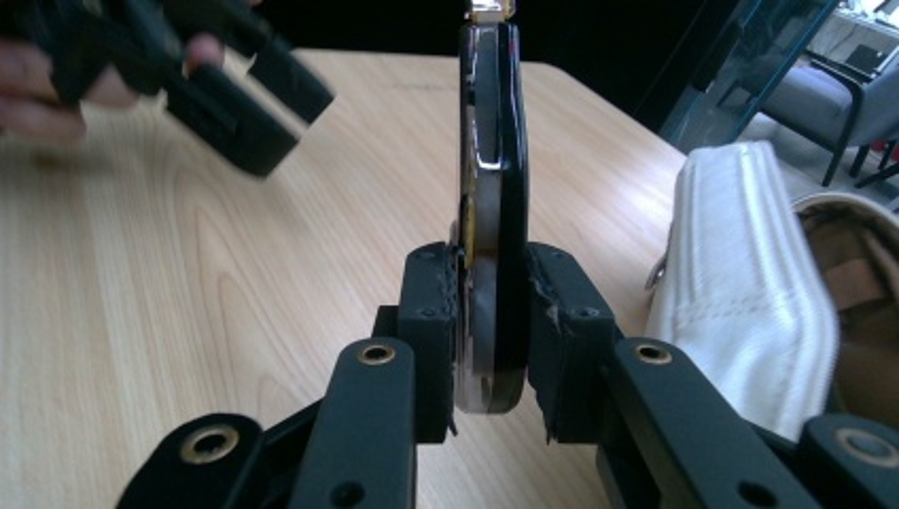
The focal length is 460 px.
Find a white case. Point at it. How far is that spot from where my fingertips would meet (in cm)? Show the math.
Where the fingertips would meet: at (484, 281), depth ≈ 11.2 cm
White case: at (745, 312), depth ≈ 12.1 cm
Forward = object depth − fingertip depth = 12.1 − 11.2 = 0.9 cm
Right of the fingertips ≈ 6.9 cm
Down from the fingertips ≈ 0.9 cm
Total distance = √(forward² + right² + down²) = √(0.9² + 6.9² + 0.9²) = 7.0 cm
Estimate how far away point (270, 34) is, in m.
0.216
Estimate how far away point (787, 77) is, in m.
2.590
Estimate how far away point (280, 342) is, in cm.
19.6
